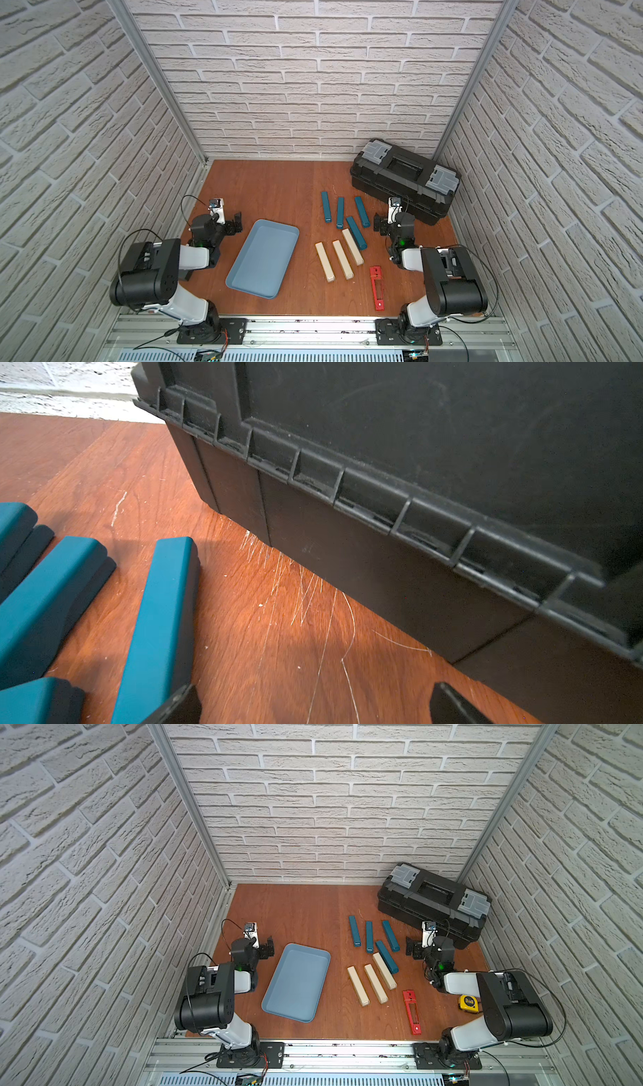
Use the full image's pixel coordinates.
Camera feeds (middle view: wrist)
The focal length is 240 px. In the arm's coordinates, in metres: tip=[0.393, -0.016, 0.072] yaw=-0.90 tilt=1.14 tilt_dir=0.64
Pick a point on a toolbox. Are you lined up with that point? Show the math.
Toolbox: pixel (429, 465)
Where the gripper would land if it went straight down: (316, 723)
Gap right in the picture: about 0.037 m
Gap up in the picture: about 0.065 m
Picture right, in the arm's axes = (cos(yaw), sin(yaw)) = (cos(-0.90), sin(-0.90)) = (0.622, -0.783)
Picture up, in the arm's axes = (-sin(yaw), cos(yaw)) = (0.783, 0.622)
Move = gap right * picture right + gap up * picture up = 0.037 * (0.622, -0.783) + 0.065 * (0.783, 0.622) = (0.074, 0.011) m
Target = tip + move = (0.393, -0.016) + (0.074, 0.011) = (0.467, -0.005) m
Distance to move = sqrt(0.074^2 + 0.011^2) = 0.075 m
Lined up (within 0.02 m)? 0.075 >= 0.02, so no
